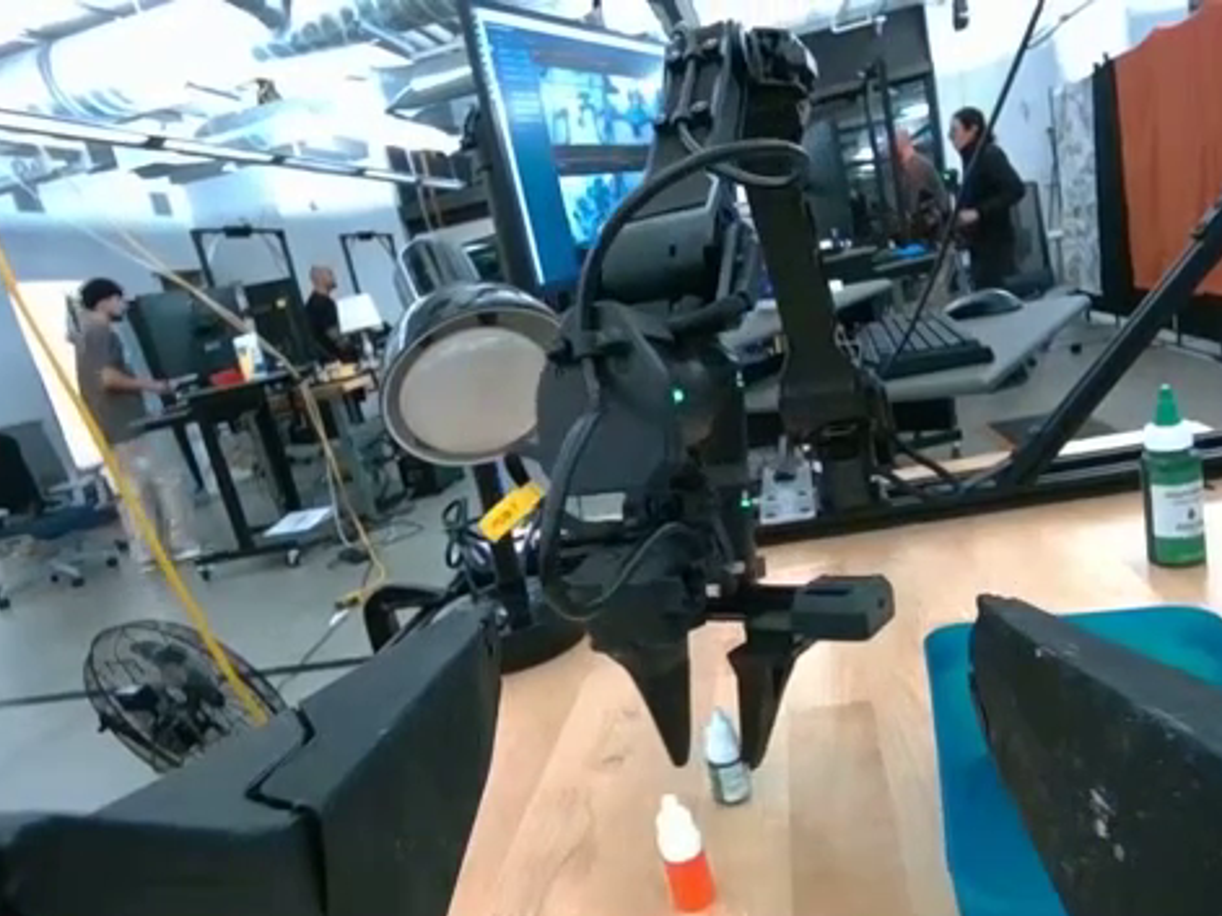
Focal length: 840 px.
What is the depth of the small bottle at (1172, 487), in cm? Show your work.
Physical span ≈ 12.2 cm
Opposite edges: (1168, 387), (1176, 566)
Span in pixels = √((1176 - 1168)² + (566 - 387)²) = 179 px
Depth = focal length · physical span / span in pixels = 840 · 12.2 / 179 = 57.3 cm
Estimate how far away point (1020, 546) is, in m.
0.65
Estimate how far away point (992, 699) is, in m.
0.10
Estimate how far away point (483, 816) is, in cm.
45.6
